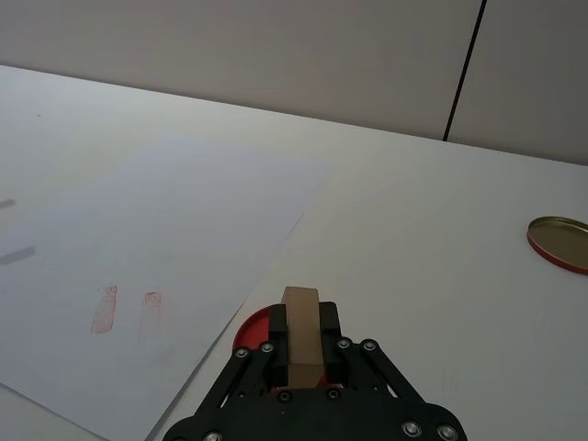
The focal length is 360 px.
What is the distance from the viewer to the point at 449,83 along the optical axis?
44.1 centimetres

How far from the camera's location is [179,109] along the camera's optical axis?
1.672 ft

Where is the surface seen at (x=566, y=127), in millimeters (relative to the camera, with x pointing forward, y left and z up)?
(421, -319, 110)

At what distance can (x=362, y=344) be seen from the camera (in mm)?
143

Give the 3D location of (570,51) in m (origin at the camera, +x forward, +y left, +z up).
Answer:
(0.385, -0.295, 0.182)

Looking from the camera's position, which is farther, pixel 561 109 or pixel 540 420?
pixel 561 109

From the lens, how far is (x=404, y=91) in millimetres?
463

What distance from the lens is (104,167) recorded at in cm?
37.9

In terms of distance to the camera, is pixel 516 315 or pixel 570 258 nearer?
pixel 516 315

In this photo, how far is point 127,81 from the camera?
0.58 metres

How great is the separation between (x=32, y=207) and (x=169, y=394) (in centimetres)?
23.7

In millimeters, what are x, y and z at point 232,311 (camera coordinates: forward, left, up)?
(246, 43, -62)

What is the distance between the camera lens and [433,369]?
0.712ft

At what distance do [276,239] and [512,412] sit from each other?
196 millimetres

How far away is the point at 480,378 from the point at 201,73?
0.52m

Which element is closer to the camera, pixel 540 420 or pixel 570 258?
pixel 540 420

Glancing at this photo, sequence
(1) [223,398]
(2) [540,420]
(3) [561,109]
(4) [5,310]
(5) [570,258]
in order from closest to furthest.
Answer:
(1) [223,398] → (2) [540,420] → (4) [5,310] → (5) [570,258] → (3) [561,109]

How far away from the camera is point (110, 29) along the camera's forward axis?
544mm

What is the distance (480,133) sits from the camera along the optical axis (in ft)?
1.50

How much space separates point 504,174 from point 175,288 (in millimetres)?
367

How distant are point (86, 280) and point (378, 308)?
8.31 inches

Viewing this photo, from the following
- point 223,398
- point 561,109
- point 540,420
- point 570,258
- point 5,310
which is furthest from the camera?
point 561,109

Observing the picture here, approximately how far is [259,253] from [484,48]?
35.3cm
